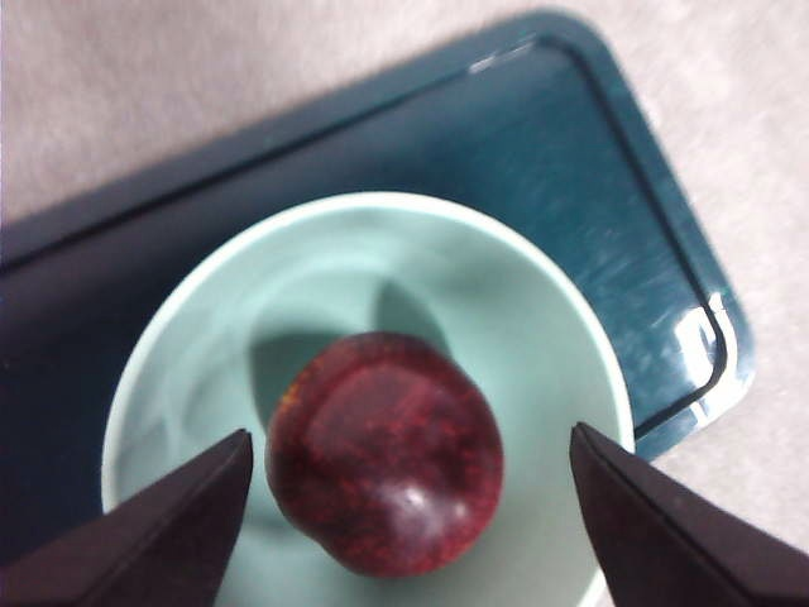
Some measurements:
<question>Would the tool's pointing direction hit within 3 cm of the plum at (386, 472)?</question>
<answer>yes</answer>
